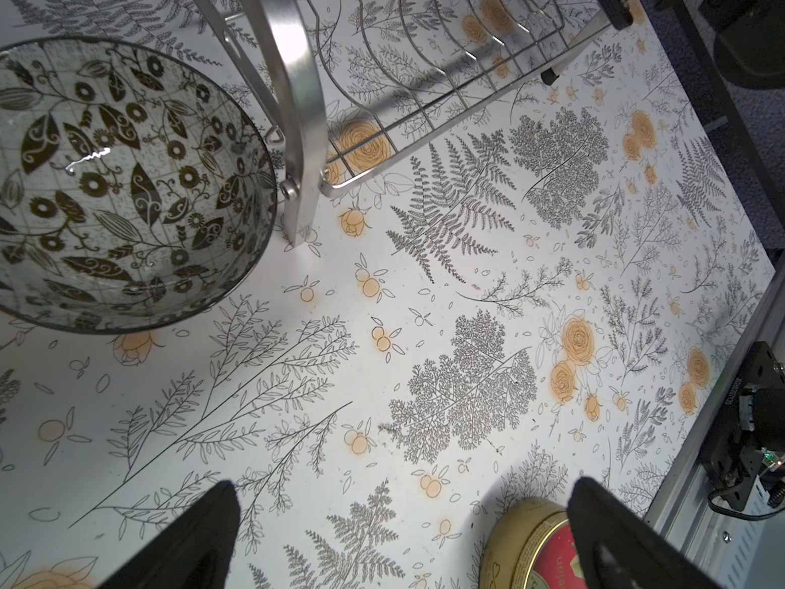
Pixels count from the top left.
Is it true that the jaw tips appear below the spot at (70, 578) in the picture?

No.

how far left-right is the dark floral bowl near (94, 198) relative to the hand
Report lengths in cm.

About 15.4 cm to the left, I think.

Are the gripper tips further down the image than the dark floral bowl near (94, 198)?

Yes.

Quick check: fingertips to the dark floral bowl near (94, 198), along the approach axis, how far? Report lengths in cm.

11.2 cm or so.

